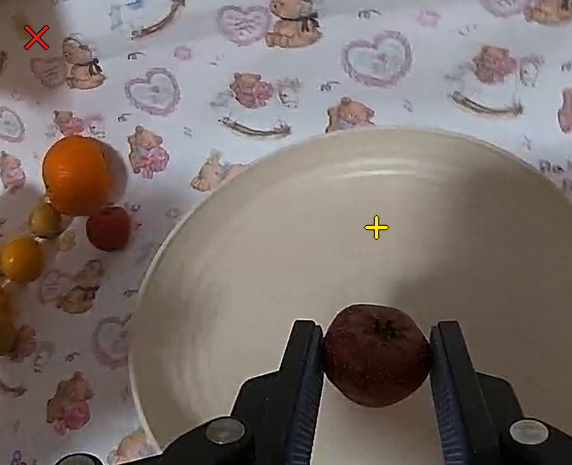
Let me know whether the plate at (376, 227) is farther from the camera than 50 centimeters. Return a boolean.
False

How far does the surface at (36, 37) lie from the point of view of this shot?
It's roughly 26.1 centimeters from the lens.

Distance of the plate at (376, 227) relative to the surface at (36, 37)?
22.7 centimeters

